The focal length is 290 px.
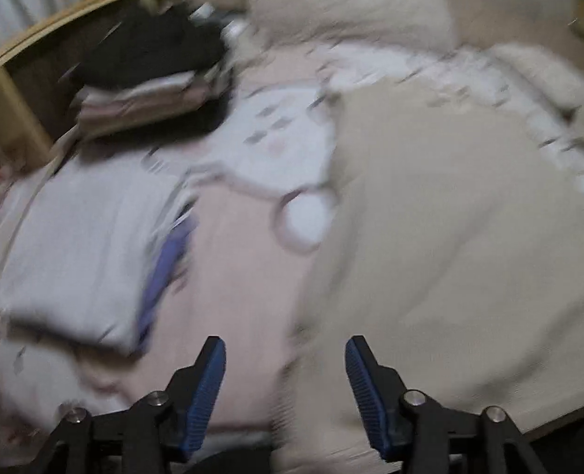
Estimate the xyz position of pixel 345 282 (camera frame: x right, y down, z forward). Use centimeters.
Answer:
(4.9, 4.1, 26.0)

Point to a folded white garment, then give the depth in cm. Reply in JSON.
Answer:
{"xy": [90, 239], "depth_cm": 24.1}

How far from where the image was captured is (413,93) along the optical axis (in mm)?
496

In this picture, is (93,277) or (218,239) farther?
(218,239)

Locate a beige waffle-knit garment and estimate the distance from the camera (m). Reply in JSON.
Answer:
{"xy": [449, 253], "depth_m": 0.274}

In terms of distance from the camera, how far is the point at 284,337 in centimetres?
23.0

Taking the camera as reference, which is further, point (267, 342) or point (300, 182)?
point (300, 182)

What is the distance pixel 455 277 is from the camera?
0.843 feet

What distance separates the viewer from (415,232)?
11.60 inches

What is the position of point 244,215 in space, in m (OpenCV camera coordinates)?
(-0.053, -0.024, 0.320)

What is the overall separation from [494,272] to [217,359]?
0.966ft

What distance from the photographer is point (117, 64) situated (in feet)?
1.131

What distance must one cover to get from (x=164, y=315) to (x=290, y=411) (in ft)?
0.470

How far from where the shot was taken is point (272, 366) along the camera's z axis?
0.214m

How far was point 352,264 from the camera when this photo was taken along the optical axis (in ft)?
0.896

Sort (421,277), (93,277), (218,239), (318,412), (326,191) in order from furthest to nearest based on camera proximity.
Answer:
(326,191), (218,239), (421,277), (93,277), (318,412)

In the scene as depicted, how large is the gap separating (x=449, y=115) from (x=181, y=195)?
0.478 meters

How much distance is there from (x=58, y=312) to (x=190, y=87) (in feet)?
1.143

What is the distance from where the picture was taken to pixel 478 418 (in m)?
0.061
